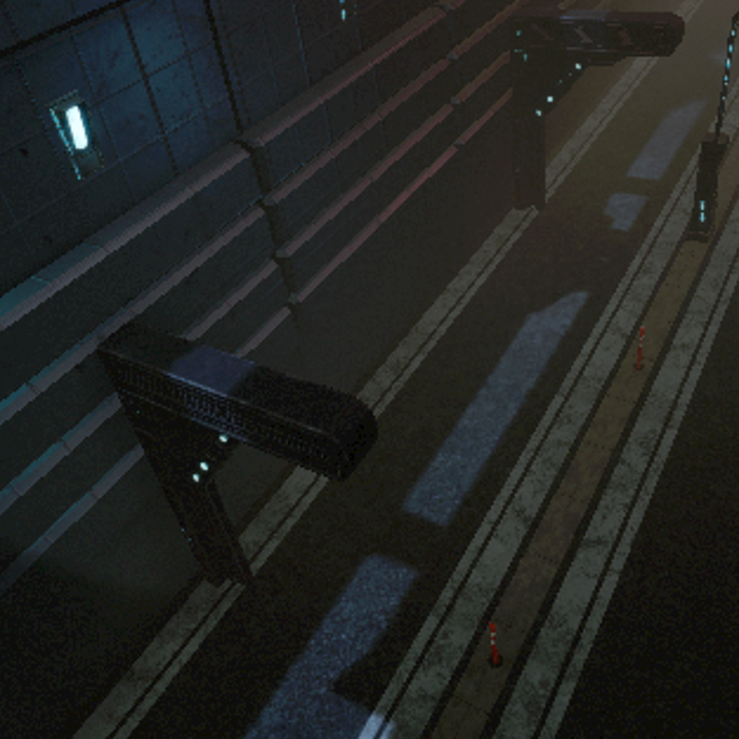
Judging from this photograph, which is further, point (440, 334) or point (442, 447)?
point (440, 334)

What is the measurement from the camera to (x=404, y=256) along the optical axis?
50.9 ft

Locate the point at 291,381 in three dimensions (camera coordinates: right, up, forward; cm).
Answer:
(-83, -10, 815)

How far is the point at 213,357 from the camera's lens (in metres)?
8.63

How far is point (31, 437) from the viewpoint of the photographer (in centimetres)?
877

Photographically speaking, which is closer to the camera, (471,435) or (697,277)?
(471,435)

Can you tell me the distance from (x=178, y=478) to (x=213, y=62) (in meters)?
5.62

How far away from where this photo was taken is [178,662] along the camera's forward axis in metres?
11.5

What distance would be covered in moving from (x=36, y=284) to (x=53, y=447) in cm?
204

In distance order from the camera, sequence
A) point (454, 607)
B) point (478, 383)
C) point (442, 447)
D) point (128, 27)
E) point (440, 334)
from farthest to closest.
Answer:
point (440, 334) > point (478, 383) > point (442, 447) > point (454, 607) > point (128, 27)

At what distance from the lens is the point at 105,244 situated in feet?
29.3

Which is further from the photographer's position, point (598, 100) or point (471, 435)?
point (598, 100)

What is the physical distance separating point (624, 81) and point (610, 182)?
22.6ft

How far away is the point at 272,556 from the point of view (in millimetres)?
12571

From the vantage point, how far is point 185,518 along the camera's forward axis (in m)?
11.1

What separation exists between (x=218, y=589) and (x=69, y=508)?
3.34 metres

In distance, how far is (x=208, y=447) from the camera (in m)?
9.66

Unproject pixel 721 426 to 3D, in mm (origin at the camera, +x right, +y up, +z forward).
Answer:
(6150, -952, 13175)

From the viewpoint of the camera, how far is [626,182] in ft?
64.2

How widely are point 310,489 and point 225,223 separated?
5.22m

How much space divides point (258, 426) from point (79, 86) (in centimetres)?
422

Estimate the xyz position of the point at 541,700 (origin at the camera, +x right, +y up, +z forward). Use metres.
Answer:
(2.29, -4.33, 10.28)

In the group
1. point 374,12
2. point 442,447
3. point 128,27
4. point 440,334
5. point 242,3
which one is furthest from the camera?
point 440,334
